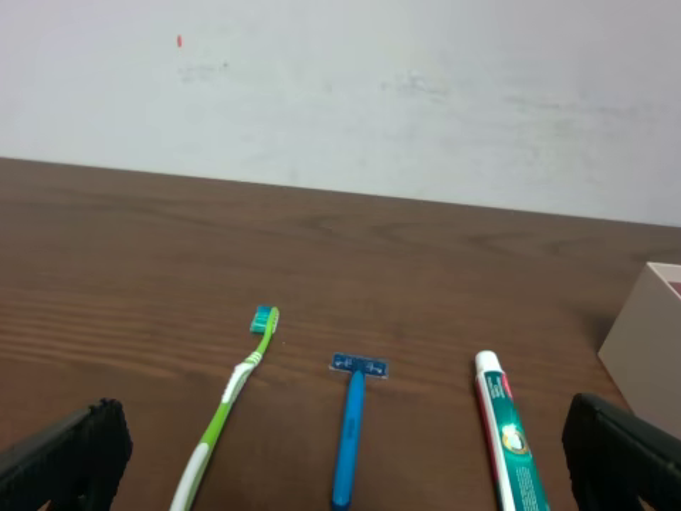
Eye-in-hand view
**Question:** What depth would a depth sensor at the camera report for the point at x=302, y=371?
**Answer:** 333 mm

**Question:** Length of the straight line joining the point at x=432, y=179 and the point at x=126, y=375?
**Answer:** 439 mm

**Question:** camera to the point at x=126, y=375 distance pls
**Answer:** 312 mm

